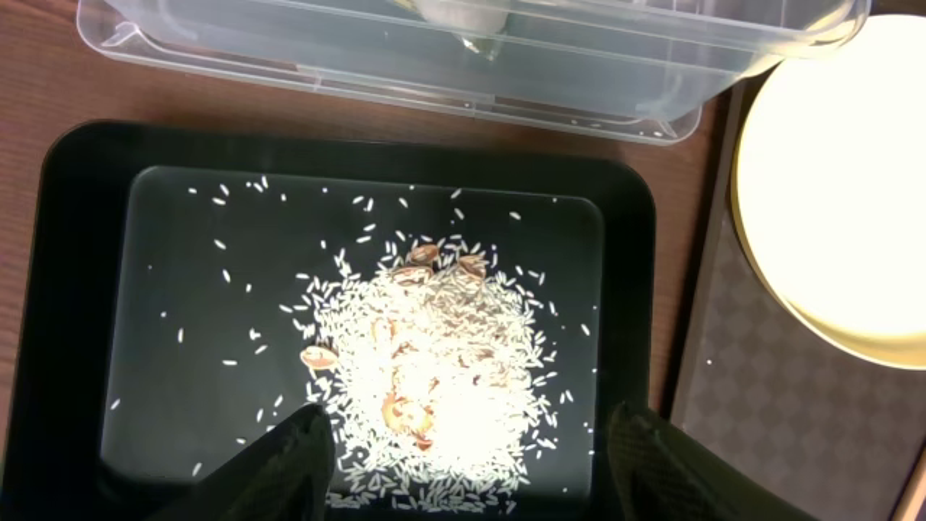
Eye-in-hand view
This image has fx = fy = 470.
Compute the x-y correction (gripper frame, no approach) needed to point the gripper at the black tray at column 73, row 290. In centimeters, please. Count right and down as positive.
-17.9, 3.3
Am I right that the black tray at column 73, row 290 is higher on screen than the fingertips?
yes
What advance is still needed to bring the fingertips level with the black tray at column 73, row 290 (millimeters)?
114
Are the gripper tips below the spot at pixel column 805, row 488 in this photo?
no
